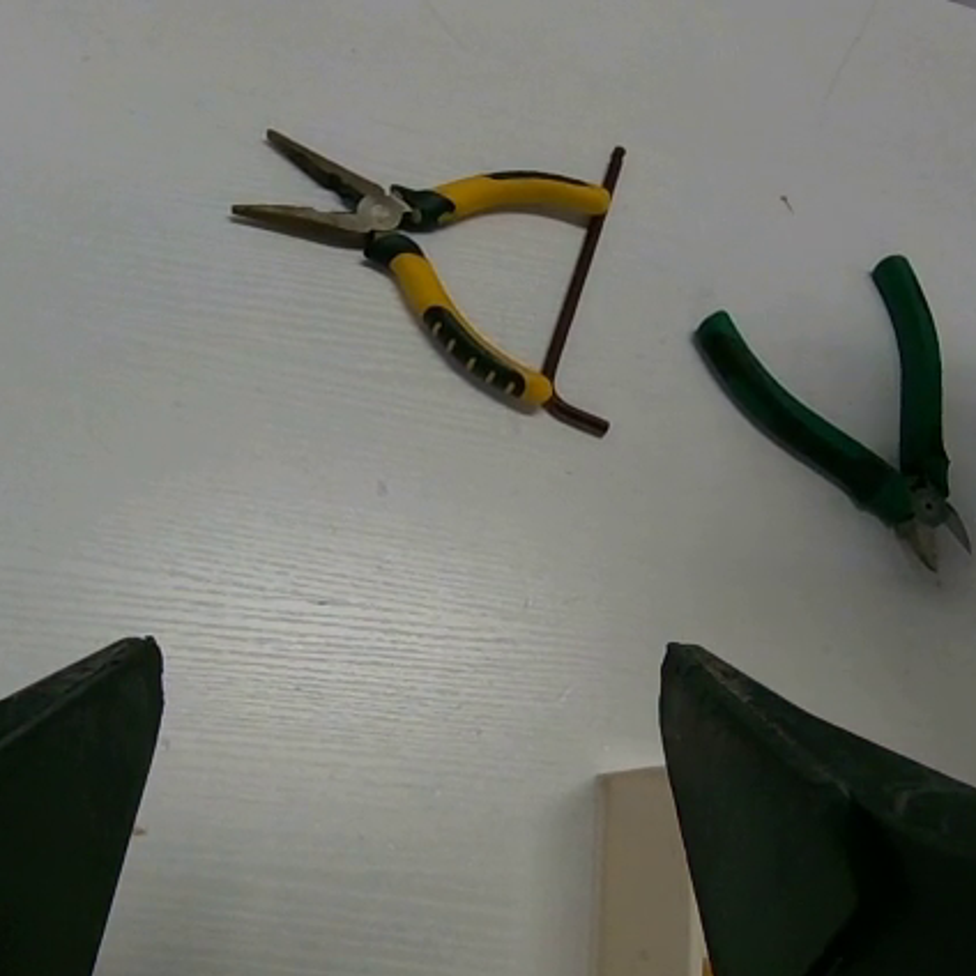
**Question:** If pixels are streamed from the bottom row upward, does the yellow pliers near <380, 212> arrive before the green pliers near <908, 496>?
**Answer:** no

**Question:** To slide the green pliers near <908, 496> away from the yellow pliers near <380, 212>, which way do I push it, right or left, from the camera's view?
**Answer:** right

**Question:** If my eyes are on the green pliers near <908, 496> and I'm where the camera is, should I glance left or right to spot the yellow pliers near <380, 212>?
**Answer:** left

